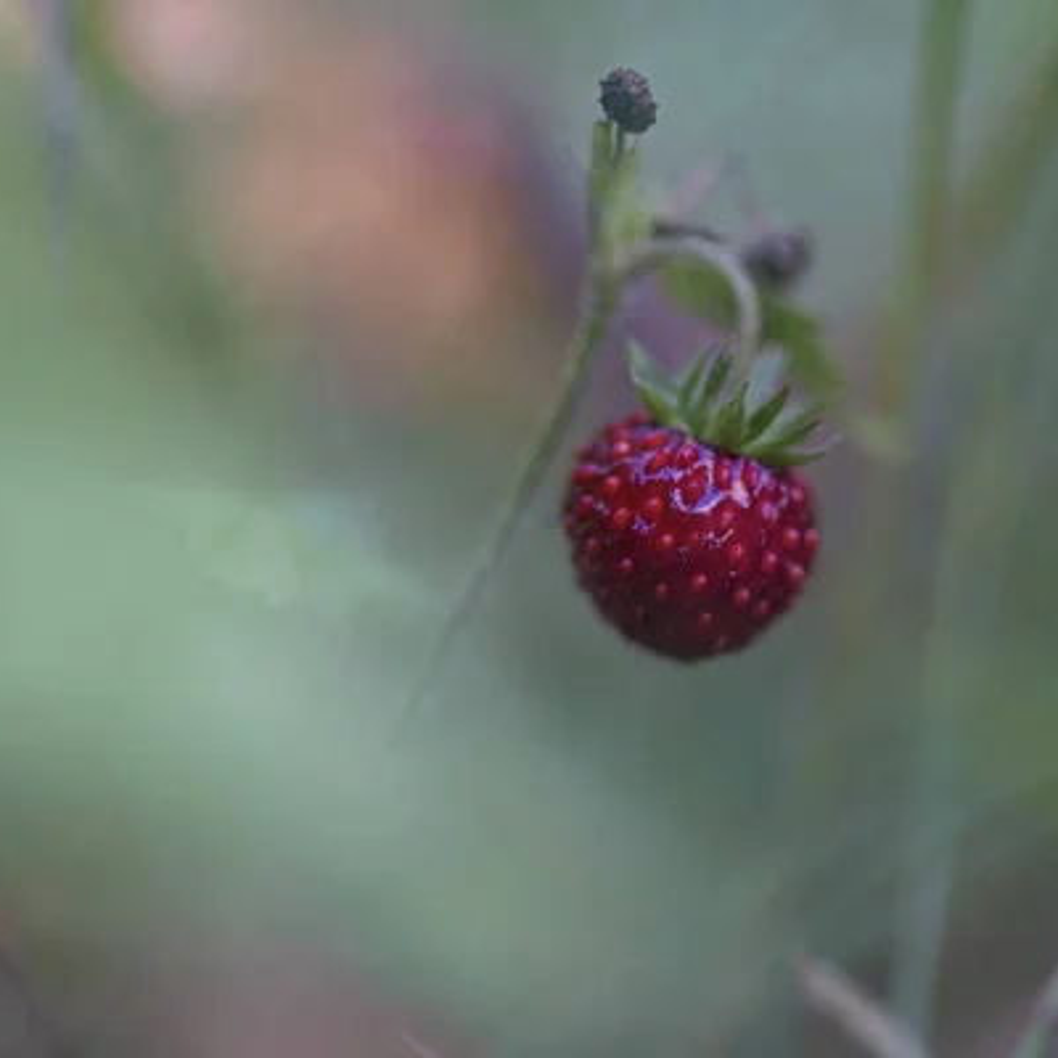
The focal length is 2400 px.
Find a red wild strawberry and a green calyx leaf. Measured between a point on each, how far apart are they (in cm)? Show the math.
Red wild strawberry: at (694, 514), depth ≈ 11.0 cm
Green calyx leaf: at (728, 413), depth ≈ 11.1 cm
Gap in the image plane ≈ 0.5 cm
Depth gap = 11.1 - 11.0 = 0.1 cm
Total distance = sqrt(gap in the image plane^2 + depth gap^2) = sqrt(0.5^2 + 0.1^2) = 0.5 cm
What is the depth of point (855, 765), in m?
0.158
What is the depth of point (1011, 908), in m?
0.151
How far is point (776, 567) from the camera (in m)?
0.113
